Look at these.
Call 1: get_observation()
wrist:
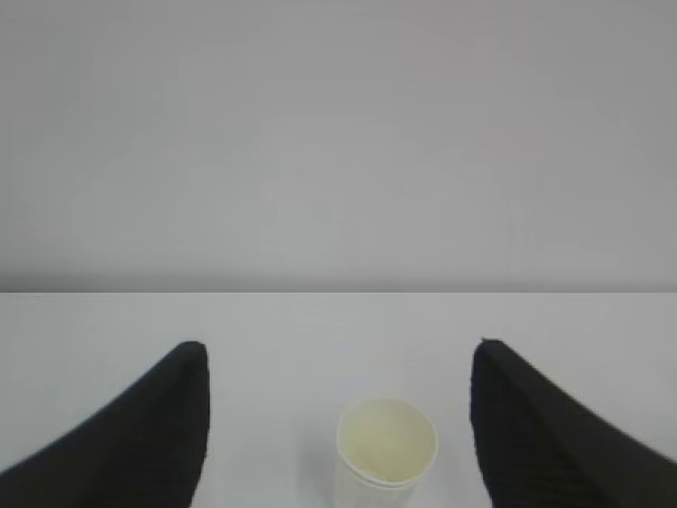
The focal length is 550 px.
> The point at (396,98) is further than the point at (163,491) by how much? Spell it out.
Forty-three centimetres
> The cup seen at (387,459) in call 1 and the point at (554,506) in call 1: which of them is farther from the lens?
The cup seen at (387,459) in call 1
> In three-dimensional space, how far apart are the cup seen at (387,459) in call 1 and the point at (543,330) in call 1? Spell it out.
Thirty centimetres
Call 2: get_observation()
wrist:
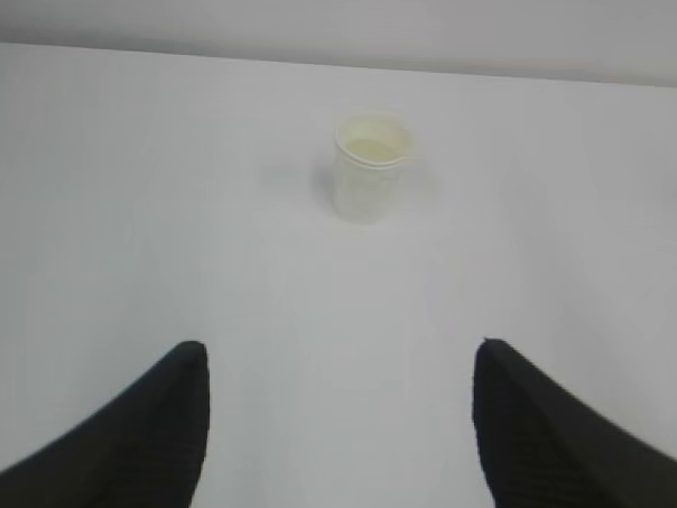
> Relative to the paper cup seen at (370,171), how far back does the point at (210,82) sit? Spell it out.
Eighteen centimetres
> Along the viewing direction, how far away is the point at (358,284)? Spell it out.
Forty-eight centimetres
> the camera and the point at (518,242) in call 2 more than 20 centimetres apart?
Yes
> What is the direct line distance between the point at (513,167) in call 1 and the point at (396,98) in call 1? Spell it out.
Sixteen centimetres
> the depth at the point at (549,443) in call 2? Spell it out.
Nine centimetres
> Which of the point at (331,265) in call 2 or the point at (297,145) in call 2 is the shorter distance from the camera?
The point at (331,265) in call 2
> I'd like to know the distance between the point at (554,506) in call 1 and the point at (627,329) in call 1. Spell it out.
Sixty-eight centimetres
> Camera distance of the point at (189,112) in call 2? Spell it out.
Sixty centimetres
